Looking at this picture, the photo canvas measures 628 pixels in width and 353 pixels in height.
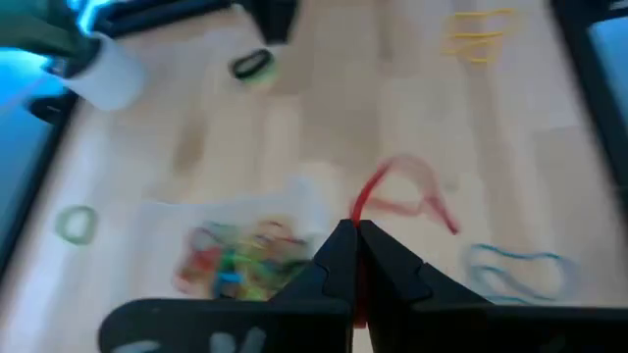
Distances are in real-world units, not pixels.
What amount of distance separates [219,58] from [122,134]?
190 millimetres

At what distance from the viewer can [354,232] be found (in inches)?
3.68

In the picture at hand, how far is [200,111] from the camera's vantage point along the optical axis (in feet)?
1.481

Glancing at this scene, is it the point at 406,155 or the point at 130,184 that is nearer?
the point at 406,155

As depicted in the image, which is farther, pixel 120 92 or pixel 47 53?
pixel 120 92

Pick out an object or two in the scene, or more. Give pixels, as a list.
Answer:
- red rubber band (393, 191)

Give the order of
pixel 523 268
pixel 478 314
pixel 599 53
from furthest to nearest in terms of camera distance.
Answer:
pixel 599 53 > pixel 523 268 > pixel 478 314

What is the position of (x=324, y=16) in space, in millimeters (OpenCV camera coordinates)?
(10, -233, 449)

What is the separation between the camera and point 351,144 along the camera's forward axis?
0.355m

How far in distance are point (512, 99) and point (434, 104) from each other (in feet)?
0.246

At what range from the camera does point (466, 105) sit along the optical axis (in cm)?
33.2

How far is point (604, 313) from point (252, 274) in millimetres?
289

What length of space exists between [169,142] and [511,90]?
428 millimetres

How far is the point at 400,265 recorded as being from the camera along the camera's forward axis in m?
0.072

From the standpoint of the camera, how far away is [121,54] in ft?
1.586

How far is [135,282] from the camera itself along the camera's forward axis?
1.219 ft

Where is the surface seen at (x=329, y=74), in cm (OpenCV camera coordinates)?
(1.6, -13.6, 40.5)

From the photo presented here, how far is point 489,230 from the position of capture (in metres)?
0.279
